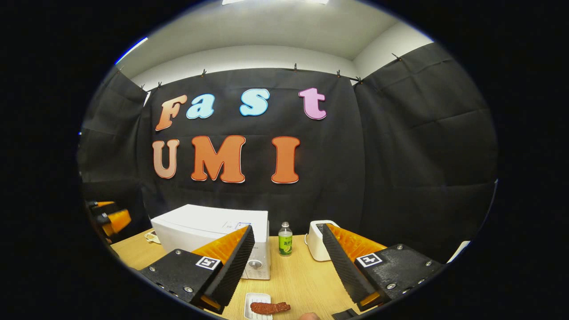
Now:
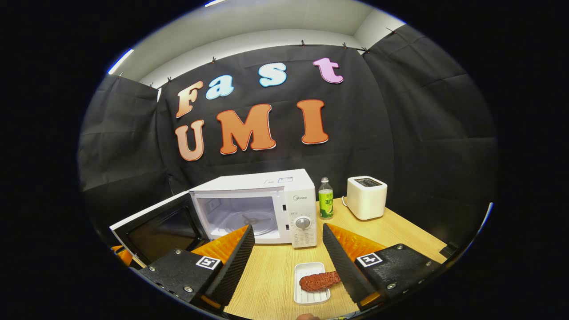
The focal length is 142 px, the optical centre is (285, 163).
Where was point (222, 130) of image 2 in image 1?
[195, 155]
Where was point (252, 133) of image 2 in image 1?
[223, 165]
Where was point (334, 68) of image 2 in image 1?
[319, 101]
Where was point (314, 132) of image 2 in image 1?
[285, 171]
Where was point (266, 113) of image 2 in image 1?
[239, 146]
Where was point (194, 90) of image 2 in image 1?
[177, 104]
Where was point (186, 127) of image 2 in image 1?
[162, 143]
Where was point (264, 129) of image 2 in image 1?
[235, 162]
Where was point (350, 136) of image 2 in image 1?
[321, 177]
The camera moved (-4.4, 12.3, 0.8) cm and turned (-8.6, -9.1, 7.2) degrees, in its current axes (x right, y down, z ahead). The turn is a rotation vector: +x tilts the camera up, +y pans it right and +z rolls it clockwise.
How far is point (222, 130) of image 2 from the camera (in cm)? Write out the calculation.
In image 1: (195, 155)
Lens distortion: too large to triangulate
Estimated depth ≈ 81.6 cm
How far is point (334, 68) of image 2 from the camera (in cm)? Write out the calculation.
In image 1: (319, 101)
Lens distortion: too large to triangulate
Estimated depth ≈ 74.6 cm
